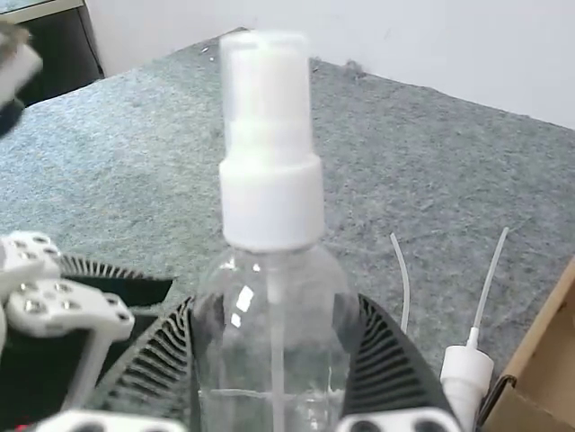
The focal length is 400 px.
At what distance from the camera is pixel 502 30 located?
1.707ft

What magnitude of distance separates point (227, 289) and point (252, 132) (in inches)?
1.63

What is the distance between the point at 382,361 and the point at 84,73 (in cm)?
149.2

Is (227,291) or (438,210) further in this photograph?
(438,210)

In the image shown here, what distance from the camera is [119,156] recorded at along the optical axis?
51.2 centimetres

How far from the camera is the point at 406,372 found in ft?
0.308

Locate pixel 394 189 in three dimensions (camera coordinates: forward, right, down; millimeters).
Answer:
(448, 110, -30)

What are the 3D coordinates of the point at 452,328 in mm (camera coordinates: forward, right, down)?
(329, 127, 90)

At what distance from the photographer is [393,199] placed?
1.434ft

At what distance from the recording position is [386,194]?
1.452 ft

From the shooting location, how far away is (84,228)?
1.395ft

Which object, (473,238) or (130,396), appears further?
(473,238)

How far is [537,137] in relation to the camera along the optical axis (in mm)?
501

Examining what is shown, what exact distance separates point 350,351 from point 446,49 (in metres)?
0.582

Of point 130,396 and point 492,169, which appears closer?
point 130,396

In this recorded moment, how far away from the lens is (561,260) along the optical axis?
370mm

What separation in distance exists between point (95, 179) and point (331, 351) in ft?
1.496
